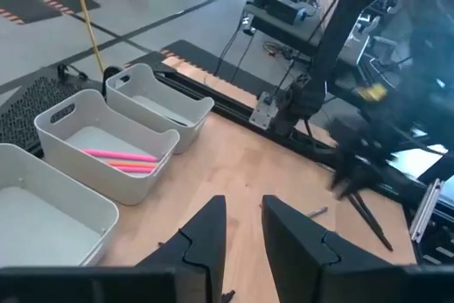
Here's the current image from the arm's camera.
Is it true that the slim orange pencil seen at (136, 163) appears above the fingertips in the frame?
yes

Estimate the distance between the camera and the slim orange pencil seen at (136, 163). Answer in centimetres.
51.6

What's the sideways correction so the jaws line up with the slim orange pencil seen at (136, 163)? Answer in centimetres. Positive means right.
-16.3

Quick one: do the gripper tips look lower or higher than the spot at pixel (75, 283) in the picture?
higher

